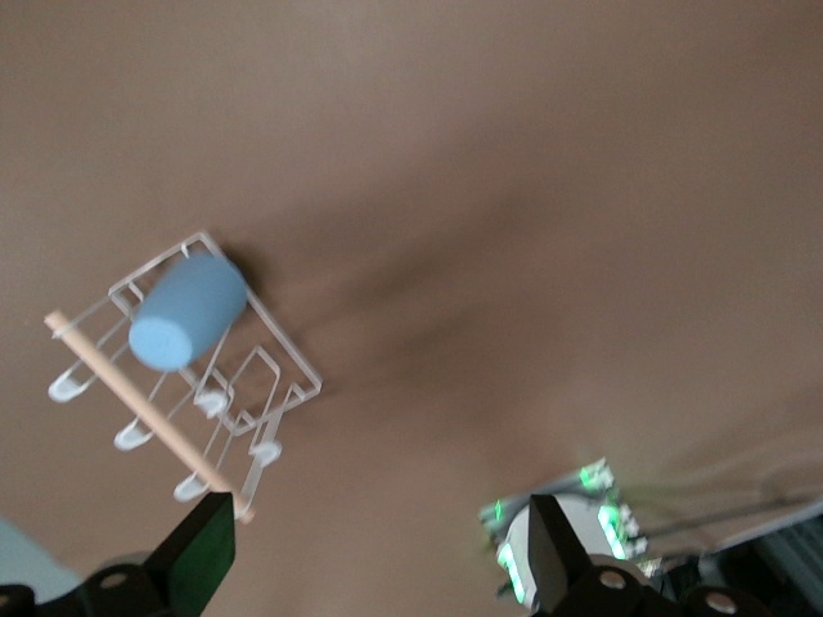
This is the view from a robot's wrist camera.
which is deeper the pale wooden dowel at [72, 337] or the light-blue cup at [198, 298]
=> The light-blue cup
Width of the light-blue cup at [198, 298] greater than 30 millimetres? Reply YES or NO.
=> YES
